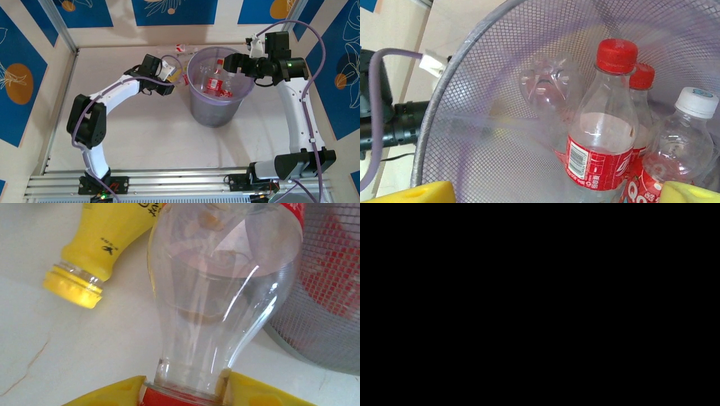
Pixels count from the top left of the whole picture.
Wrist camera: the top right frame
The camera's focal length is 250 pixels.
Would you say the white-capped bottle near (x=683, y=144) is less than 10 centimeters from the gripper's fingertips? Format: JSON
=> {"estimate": false}
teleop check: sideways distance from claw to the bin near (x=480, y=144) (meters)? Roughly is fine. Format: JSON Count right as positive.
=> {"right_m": -0.08}
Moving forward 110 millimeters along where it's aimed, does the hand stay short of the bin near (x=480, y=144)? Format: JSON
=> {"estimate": true}
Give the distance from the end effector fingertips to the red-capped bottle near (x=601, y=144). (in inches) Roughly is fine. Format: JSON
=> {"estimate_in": 5}
